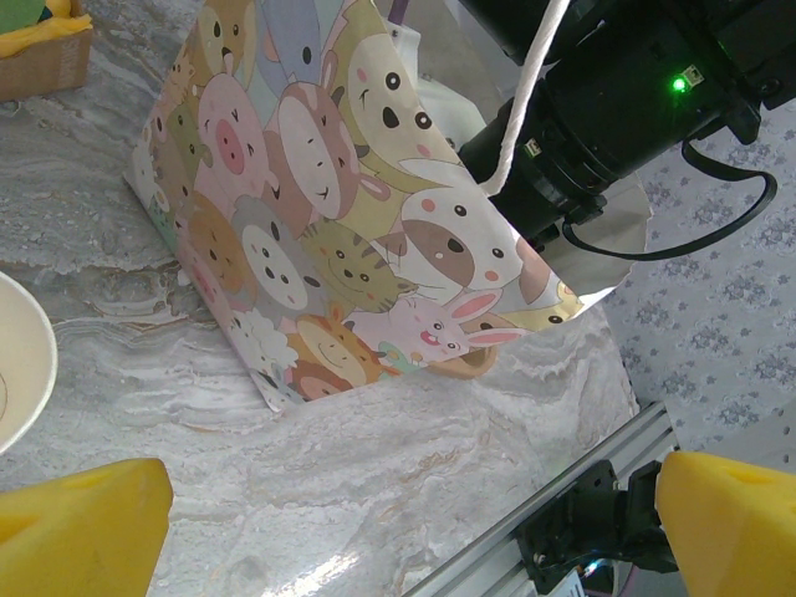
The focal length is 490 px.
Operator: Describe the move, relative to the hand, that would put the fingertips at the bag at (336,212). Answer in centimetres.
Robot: left: 3.2 cm, up: 1.6 cm, forward: 13.4 cm
